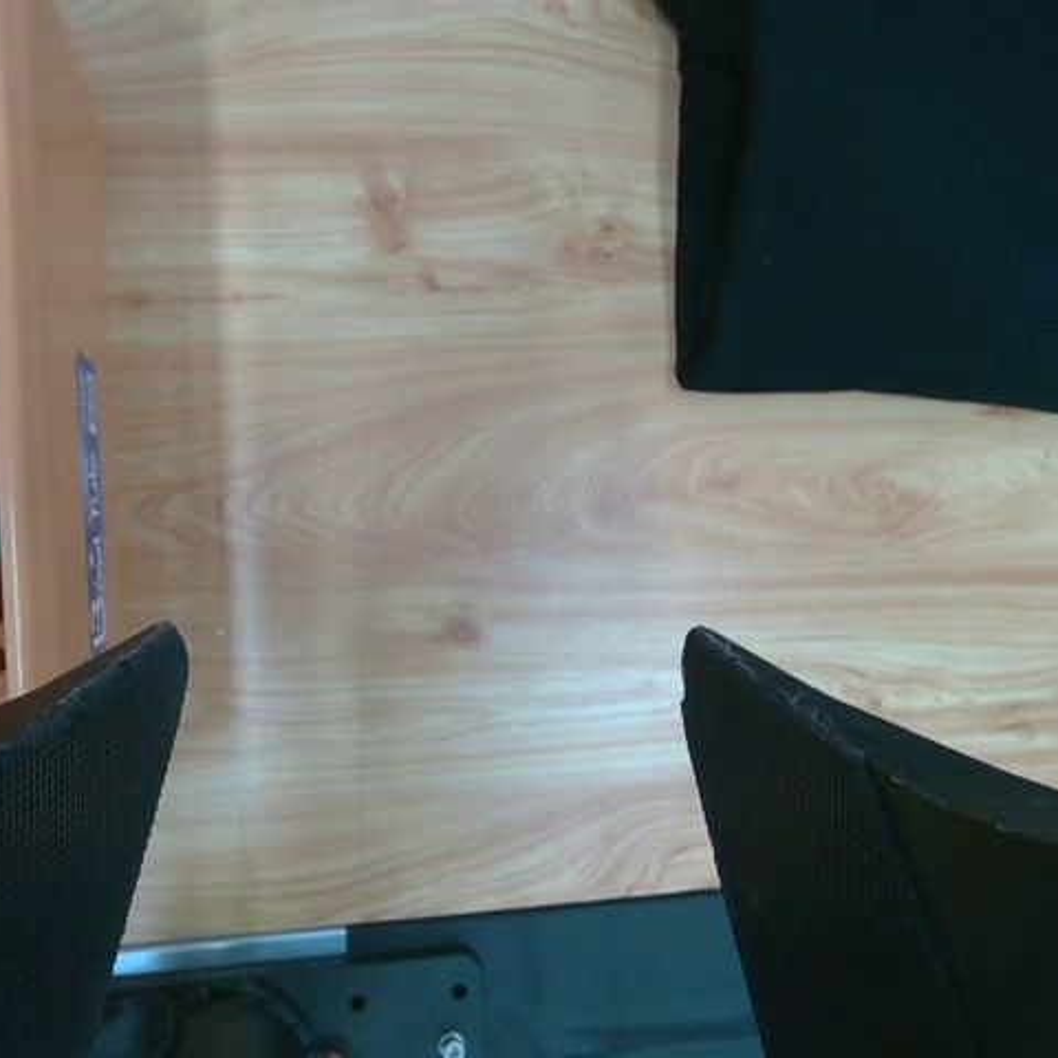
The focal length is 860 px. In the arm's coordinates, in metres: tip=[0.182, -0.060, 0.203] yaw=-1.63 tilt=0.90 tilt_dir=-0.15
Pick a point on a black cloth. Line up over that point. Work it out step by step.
Black cloth: at (904, 166)
Going straight down, the gripper lands at: (379, 600)
Offset right in the picture ≈ 0.206 m
Offset up in the picture ≈ 0.175 m
Picture right, in the arm's axes = (cos(yaw), sin(yaw)) = (cos(-1.63), sin(-1.63)) = (-0.059, -0.998)
Picture up, in the arm's axes = (-sin(yaw), cos(yaw)) = (0.998, -0.059)
Move = offset right × picture right + offset up × picture up = 0.206 × (-0.059, -0.998) + 0.175 × (0.998, -0.059) = (0.162, -0.216) m
Goal = tip + move = (0.182, -0.060) + (0.162, -0.216) = (0.344, -0.276) m
Distance to move = √(0.162² + (-0.216)²) = 0.270 m
Lined up already (within 0.02 m)? 0.270 ≥ 0.02, so no
